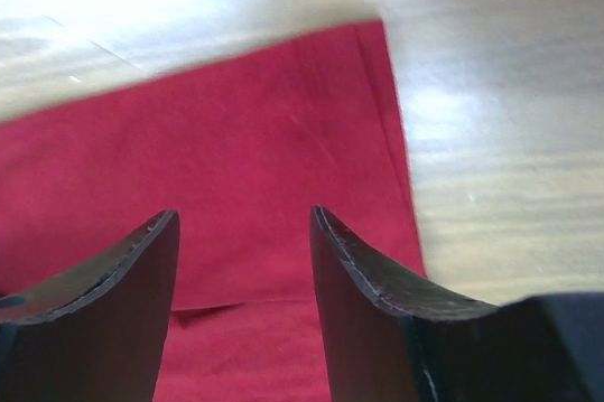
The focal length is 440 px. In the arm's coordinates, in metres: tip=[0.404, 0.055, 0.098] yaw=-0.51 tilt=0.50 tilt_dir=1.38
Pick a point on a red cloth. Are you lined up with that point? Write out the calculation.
Red cloth: pixel (254, 138)
Where the gripper would land: (270, 148)
Offset right in the image ≈ -0.007 m
Offset up in the image ≈ 0.005 m
Image right, in the arm's axes = (cos(yaw), sin(yaw)) = (cos(-0.51), sin(-0.51)) = (0.873, -0.488)
Image up, in the arm's axes = (-sin(yaw), cos(yaw)) = (0.488, 0.873)
Move = offset right × image right + offset up × image up = -0.007 × (0.873, -0.488) + 0.005 × (0.488, 0.873) = (-0.004, 0.008) m
Target = tip + move = (0.404, 0.055) + (-0.004, 0.008) = (0.400, 0.063) m
Distance to move = √((-0.004)² + 0.008²) = 0.009 m
Lined up (within 0.02 m)? 0.009 < 0.02, so yes
